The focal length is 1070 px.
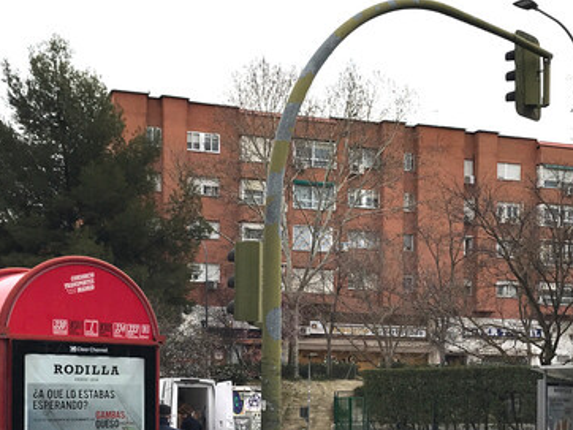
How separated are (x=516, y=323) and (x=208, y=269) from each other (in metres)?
18.4

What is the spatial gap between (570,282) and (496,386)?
9652mm

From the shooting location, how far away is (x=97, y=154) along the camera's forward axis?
4285 centimetres

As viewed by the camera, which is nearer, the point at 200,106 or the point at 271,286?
the point at 271,286

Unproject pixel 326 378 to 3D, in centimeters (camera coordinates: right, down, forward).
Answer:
(204, 829, 5398)

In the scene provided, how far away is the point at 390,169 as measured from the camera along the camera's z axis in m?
52.9

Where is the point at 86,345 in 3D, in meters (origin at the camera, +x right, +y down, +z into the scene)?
(-1.73, 1.13, 9.27)

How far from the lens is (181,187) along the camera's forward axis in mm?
44338

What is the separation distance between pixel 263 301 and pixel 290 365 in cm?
4505

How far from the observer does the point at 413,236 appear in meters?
66.1

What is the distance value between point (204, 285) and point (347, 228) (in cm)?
1086

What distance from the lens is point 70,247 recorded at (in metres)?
39.7

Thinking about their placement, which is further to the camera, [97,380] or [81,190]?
[81,190]

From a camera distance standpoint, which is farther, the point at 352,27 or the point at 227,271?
the point at 227,271

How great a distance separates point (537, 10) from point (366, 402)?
46.1ft

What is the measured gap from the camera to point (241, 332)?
189ft

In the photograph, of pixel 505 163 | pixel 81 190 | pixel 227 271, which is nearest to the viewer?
pixel 81 190

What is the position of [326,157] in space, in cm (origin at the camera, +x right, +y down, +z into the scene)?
(201, -285, 5350)

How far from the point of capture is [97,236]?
136 ft

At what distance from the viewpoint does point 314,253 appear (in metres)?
51.9

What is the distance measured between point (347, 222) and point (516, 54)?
42258mm

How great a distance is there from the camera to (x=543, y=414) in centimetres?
2232

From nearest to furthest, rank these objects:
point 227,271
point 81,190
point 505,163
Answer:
point 81,190, point 227,271, point 505,163
